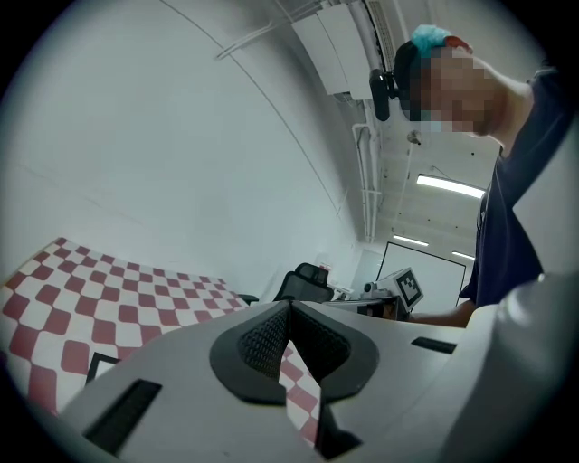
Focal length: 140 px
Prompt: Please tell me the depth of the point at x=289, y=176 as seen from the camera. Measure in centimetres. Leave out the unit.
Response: 123.5

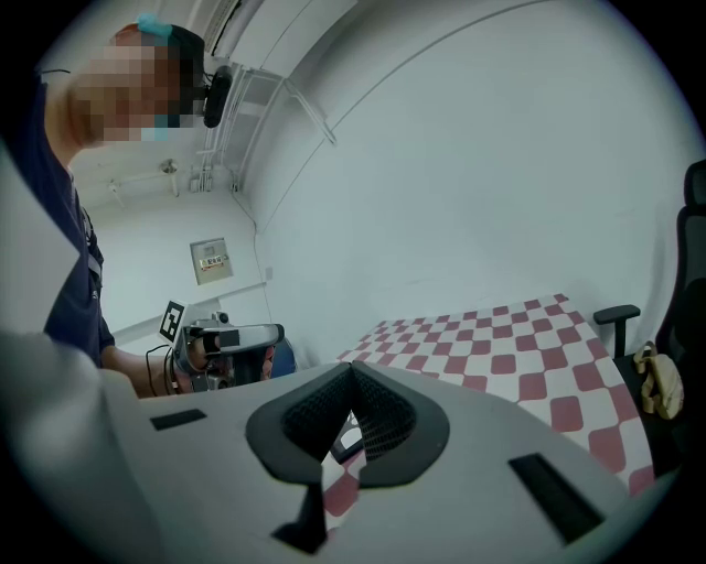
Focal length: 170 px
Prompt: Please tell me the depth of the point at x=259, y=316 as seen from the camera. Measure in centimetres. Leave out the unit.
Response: 206.4

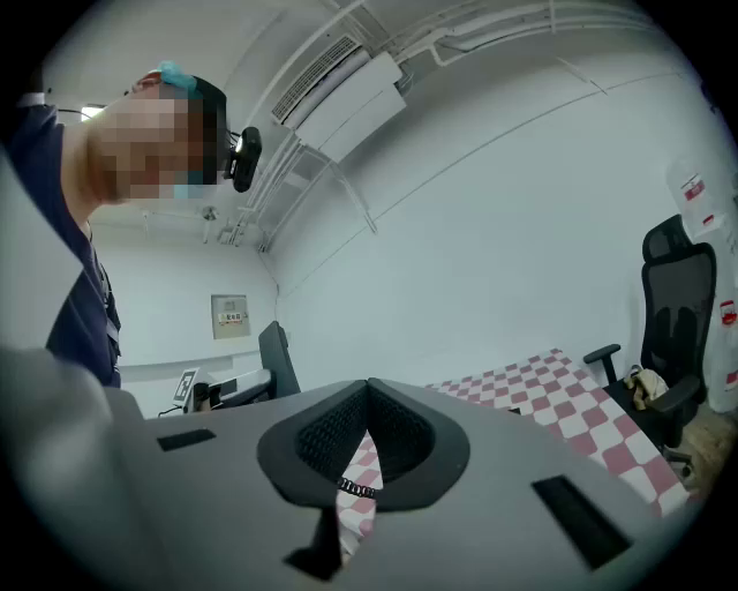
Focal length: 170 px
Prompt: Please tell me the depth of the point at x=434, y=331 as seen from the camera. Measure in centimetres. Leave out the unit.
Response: 112.2

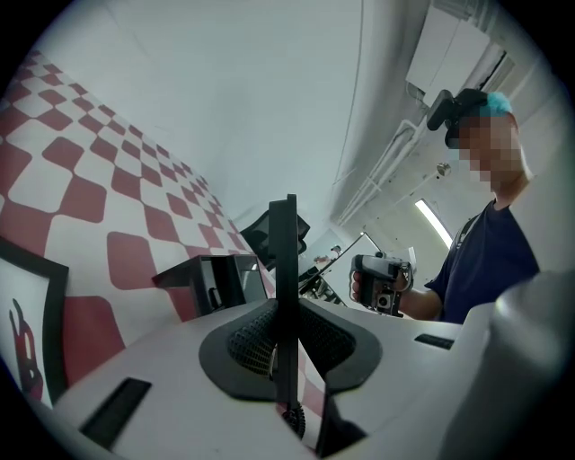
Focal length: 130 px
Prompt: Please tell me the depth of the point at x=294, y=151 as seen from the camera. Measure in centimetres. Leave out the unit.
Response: 101.7

